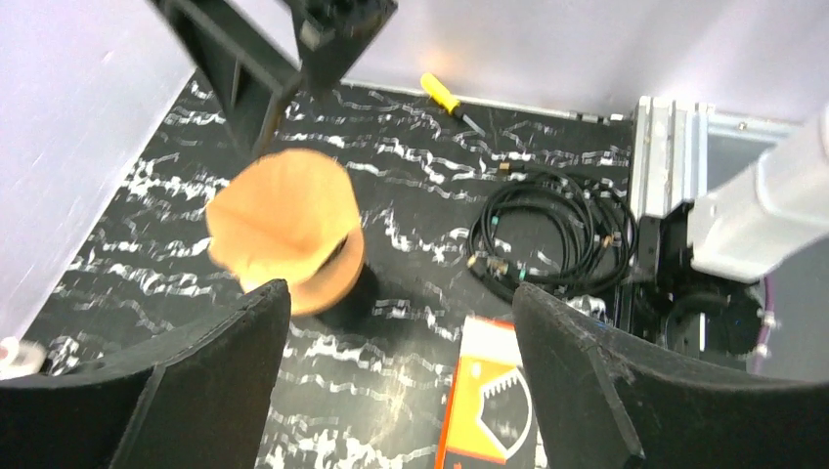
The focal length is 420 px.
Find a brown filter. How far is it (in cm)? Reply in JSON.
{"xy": [283, 214], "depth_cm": 36.0}
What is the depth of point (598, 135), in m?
0.586
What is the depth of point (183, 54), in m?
0.696
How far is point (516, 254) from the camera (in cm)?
52.2
